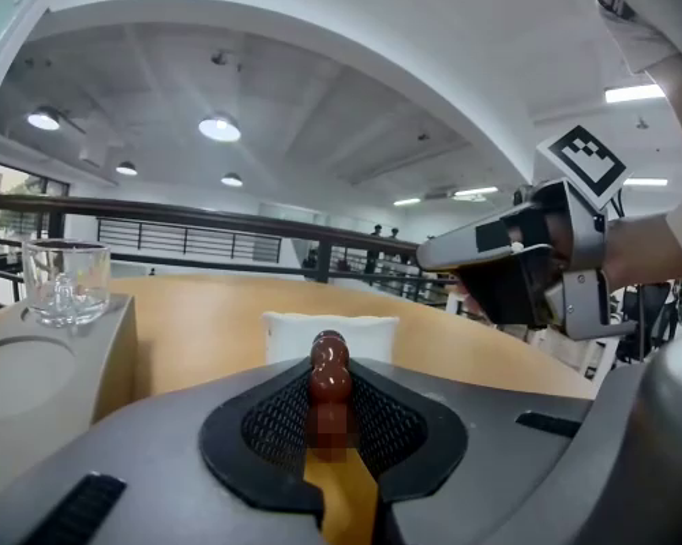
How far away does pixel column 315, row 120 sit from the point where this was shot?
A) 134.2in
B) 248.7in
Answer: A
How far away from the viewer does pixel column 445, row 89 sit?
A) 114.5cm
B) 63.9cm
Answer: A
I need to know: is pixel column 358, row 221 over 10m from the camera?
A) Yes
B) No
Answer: B
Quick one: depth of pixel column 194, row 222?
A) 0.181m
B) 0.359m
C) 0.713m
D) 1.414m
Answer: C
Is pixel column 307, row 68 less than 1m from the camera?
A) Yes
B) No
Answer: B
